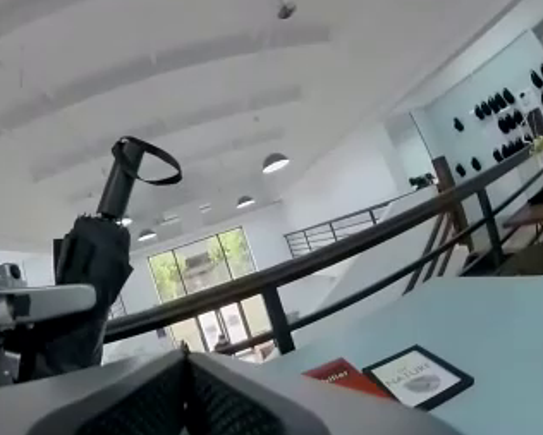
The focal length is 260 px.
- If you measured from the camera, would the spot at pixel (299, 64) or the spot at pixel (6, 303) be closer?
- Looks like the spot at pixel (6, 303).
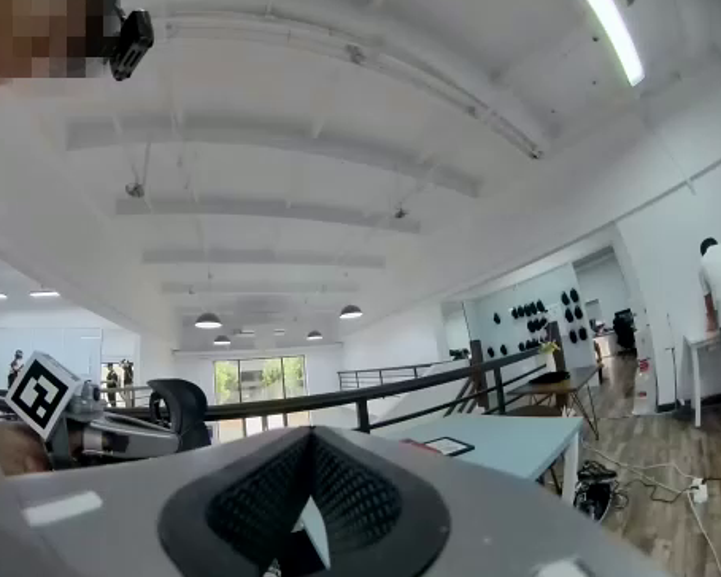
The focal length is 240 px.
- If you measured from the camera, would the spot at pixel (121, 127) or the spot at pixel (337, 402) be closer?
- Looks like the spot at pixel (337, 402).
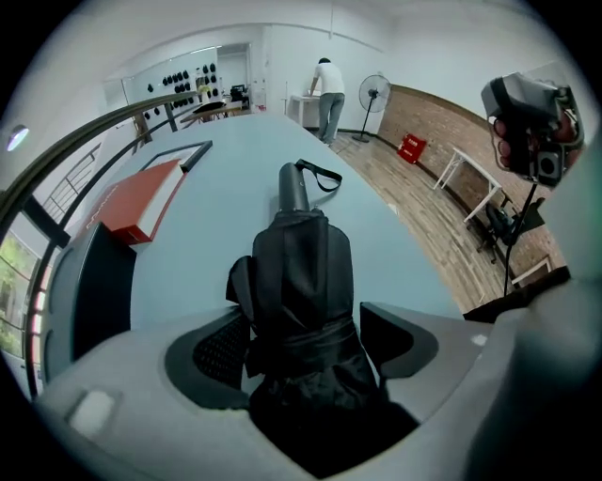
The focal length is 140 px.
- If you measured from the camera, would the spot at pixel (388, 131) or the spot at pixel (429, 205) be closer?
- Looks like the spot at pixel (429, 205).
